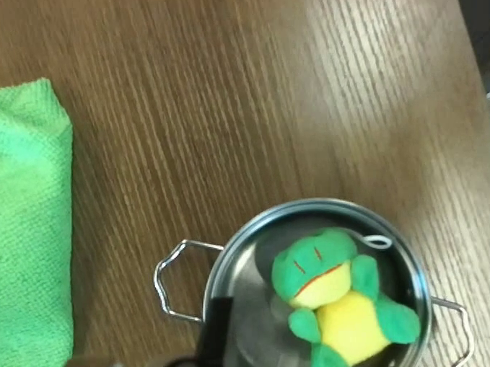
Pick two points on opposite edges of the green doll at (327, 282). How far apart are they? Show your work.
Actual span ≈ 6.2 cm
Opposite edges: (302, 238), (370, 357)
Span in the image = √((370 - 302)² + (357 - 238)²) = 137 px
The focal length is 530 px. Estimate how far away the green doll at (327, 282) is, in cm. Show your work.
Depth = focal length × actual span / span in the image = 530 × 6.2 / 137 = 24.0 cm
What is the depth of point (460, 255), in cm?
27.1
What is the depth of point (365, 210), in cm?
24.3
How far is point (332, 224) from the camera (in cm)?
25.1
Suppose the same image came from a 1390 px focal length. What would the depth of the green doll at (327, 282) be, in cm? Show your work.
Depth = focal length × actual span / span in the image = 1390 × 6.2 / 137 = 62.9 cm
